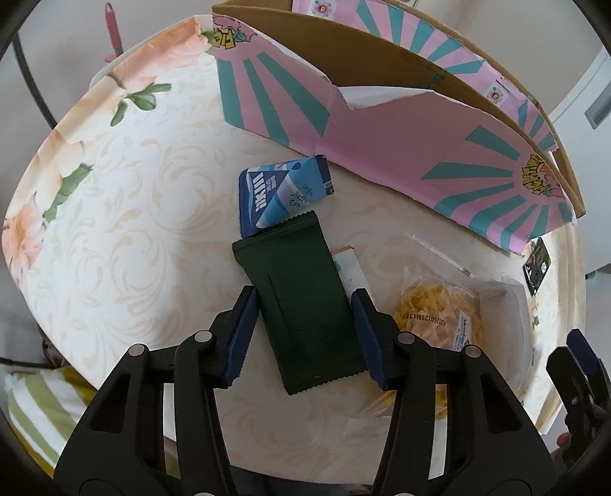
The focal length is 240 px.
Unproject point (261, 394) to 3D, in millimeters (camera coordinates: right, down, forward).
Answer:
(-24, 87, 103)

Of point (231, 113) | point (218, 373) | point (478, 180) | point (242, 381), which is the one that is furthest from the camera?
point (231, 113)

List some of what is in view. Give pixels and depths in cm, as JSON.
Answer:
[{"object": "blue packet", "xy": [278, 190], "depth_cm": 12.4}, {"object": "floral cloth", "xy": [133, 228], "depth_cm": 12.5}, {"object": "dark green packet", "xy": [305, 343], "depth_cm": 11.0}, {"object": "pink-and-teal cardboard box", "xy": [382, 152], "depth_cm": 14.2}]

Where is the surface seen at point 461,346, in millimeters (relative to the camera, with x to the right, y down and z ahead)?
(90, 66, 103)

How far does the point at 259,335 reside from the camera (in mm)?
117

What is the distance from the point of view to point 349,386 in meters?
0.111

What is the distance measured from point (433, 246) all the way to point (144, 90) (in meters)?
0.318

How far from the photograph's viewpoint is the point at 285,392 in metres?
0.106

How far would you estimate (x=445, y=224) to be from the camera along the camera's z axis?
167 mm

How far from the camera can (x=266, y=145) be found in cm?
16.7

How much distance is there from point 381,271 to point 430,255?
0.043 metres

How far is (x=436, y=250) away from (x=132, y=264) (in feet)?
0.682

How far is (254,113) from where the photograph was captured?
15.0cm

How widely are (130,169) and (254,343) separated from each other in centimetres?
15.6

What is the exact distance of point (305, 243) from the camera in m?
0.131

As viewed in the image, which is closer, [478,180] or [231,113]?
[478,180]

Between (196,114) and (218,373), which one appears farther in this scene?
(196,114)

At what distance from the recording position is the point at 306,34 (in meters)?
0.084
